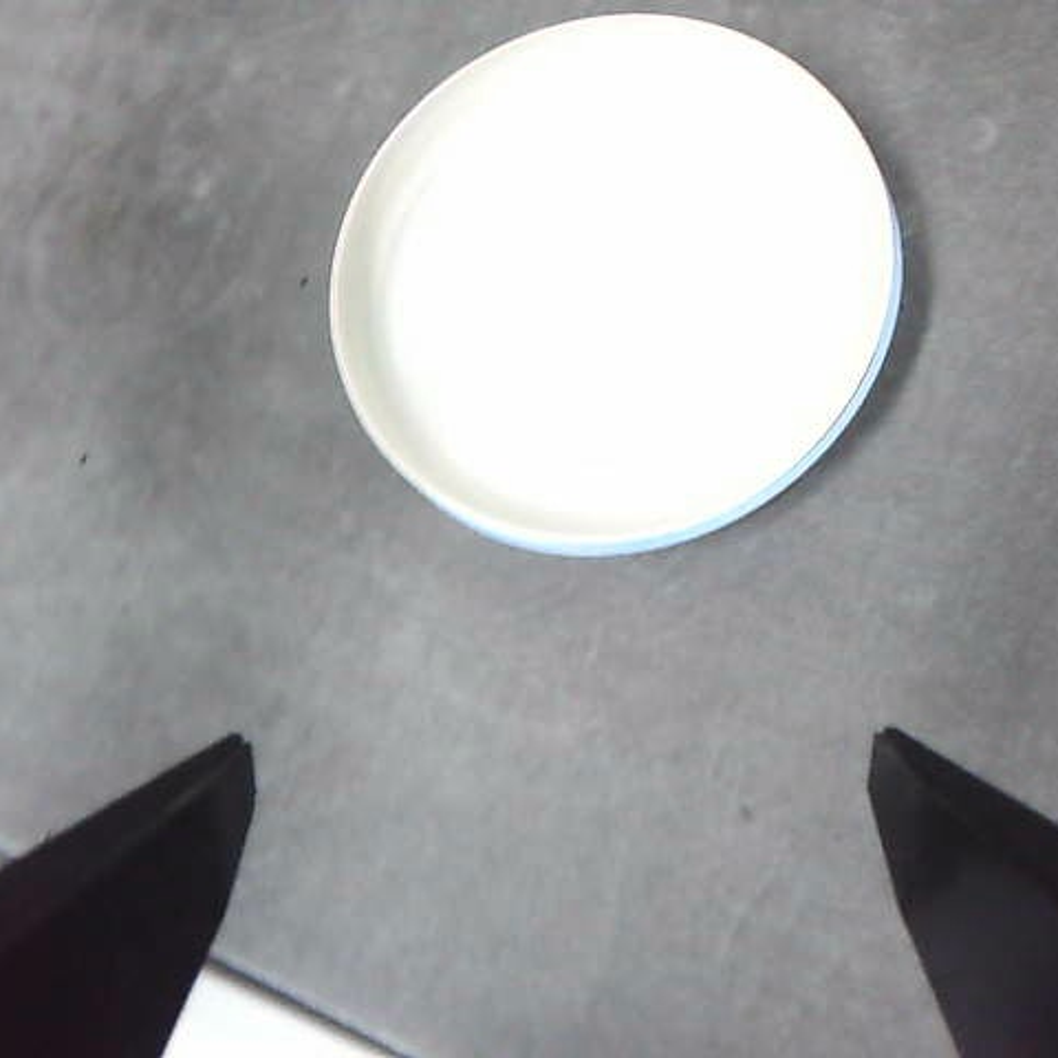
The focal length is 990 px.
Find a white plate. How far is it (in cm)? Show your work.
Pixel: (611, 276)
Opposite edges: (413, 486), (817, 82)
Apparent span = sqrt((817 - 413)**2 + (486 - 82)**2) = 571 px
Real span ~ 20.7 cm
Distance from the camera = focal length * real span / apparent span = 990 * 20.7 / 571 = 35.9 cm
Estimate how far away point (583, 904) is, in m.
0.324
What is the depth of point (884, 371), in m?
0.351
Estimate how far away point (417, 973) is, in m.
0.331
